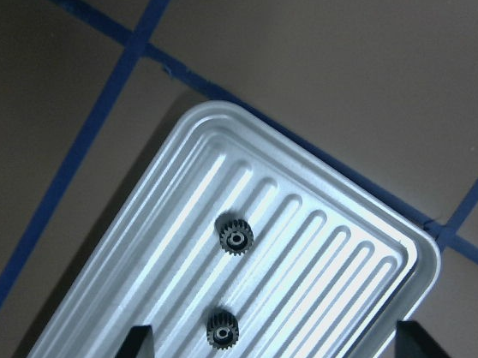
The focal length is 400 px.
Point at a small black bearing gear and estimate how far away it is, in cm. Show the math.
Position in the image: (236, 234)
Edge pixels: (236, 219), (236, 254)
Span in the image = 254 − 219 = 35 px
True span ≈ 2.2 cm
Distance = focal length × true span ÷ span in the image = 400 × 2.2 ÷ 35 = 25.1 cm
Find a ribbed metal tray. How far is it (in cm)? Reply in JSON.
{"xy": [337, 266], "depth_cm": 26.5}
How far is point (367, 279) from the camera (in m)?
0.27
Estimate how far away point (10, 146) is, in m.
0.24
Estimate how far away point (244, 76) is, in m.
0.24
